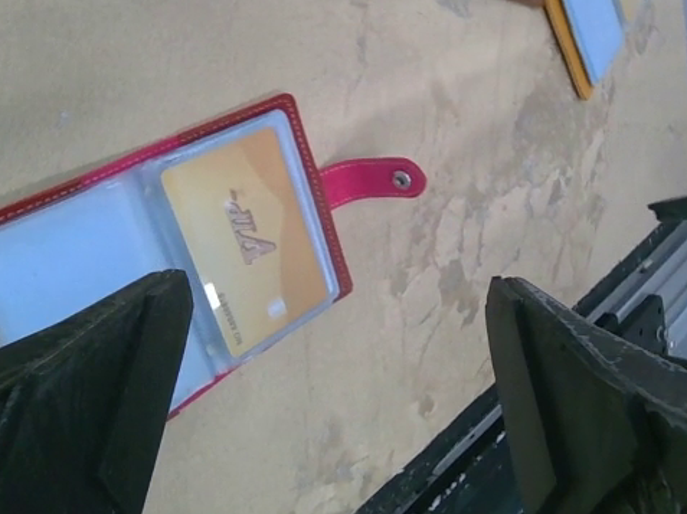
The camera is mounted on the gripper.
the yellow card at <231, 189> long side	8.4 cm.
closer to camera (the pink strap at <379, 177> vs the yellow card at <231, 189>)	The yellow card.
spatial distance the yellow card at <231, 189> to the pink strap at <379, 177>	7.5 cm.
